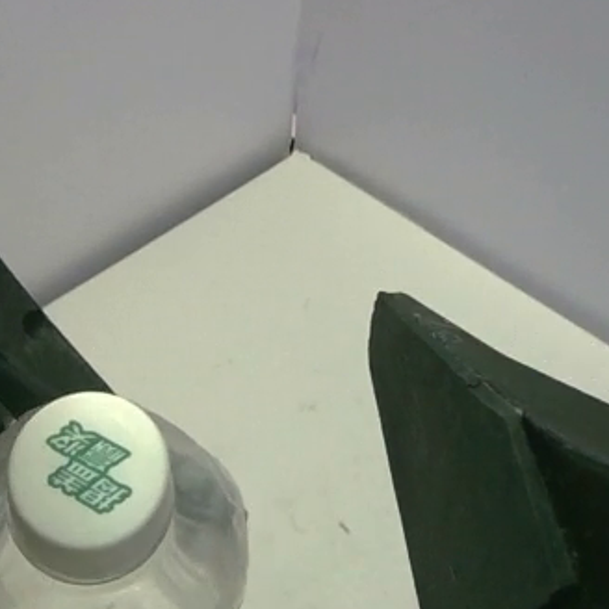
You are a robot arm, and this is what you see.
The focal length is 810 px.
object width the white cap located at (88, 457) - 2.8 cm.
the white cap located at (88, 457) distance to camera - 14.3 cm.
